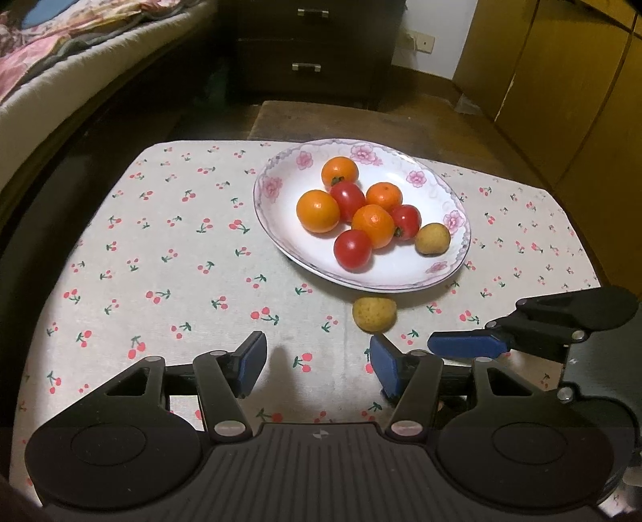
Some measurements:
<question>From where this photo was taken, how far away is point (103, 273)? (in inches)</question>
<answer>7.7 in</answer>
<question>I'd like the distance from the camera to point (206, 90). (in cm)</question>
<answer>72.5 cm</answer>
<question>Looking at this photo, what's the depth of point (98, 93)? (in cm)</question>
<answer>24.7 cm</answer>
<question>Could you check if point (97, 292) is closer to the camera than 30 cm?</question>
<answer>yes</answer>
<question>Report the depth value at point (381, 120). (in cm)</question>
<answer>42.6 cm</answer>
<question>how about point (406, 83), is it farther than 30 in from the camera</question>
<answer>yes</answer>
